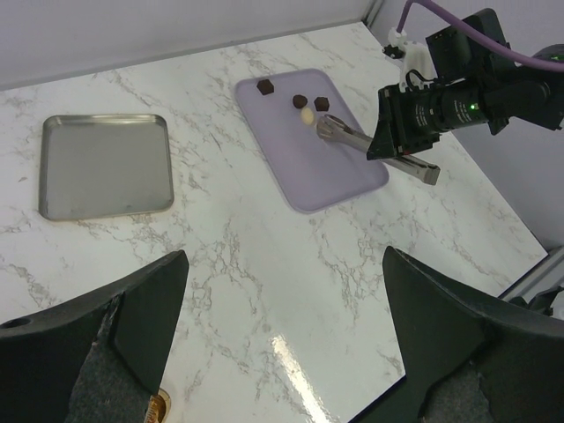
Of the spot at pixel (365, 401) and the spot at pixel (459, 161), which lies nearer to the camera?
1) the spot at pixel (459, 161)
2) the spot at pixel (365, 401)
2) the spot at pixel (365, 401)

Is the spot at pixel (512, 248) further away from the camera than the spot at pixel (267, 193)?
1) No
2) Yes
2) Yes

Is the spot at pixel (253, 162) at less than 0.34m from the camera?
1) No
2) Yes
1) No

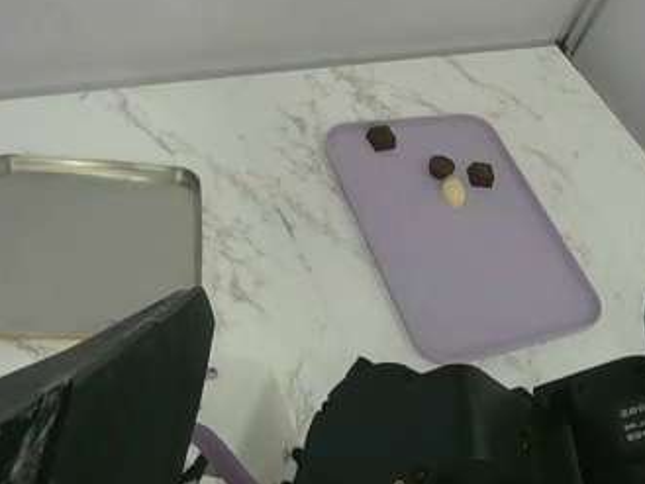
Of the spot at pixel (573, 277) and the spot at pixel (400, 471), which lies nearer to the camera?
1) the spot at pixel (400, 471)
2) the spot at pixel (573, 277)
1) the spot at pixel (400, 471)

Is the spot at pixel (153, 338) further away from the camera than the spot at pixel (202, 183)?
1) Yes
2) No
2) No

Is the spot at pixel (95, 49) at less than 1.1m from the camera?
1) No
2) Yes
2) Yes

